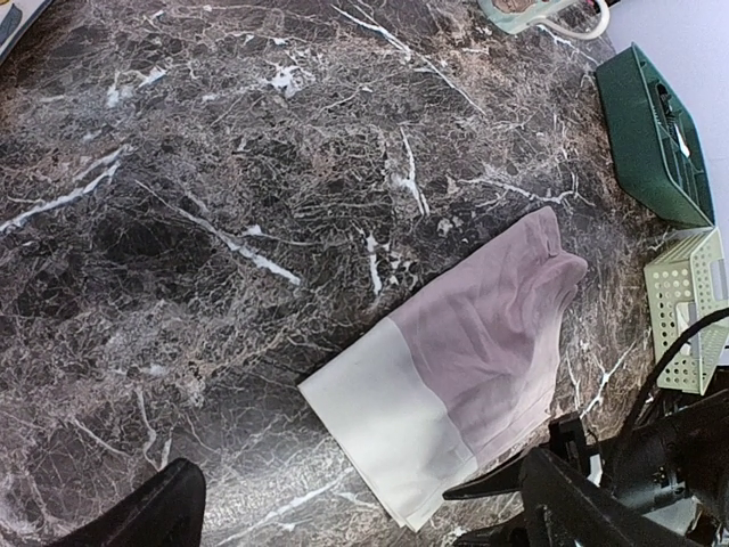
Question: Which of point (162, 278) and point (466, 63) is the camera farther from? Tell me briefly.
Answer: Comparing how far point (162, 278) and point (466, 63) are from the camera, the farther is point (466, 63).

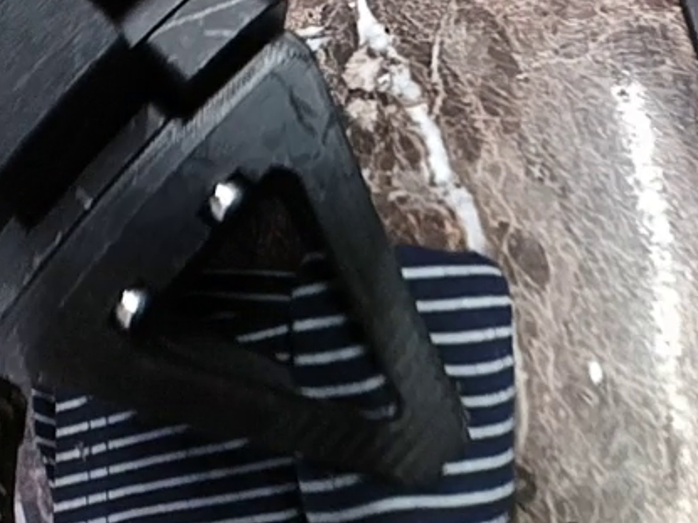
Question: Which of point (46, 357) and point (12, 79) is the camera farther from? Tell me briefly.
Answer: Comparing how far point (46, 357) and point (12, 79) are from the camera, the farther is point (46, 357).

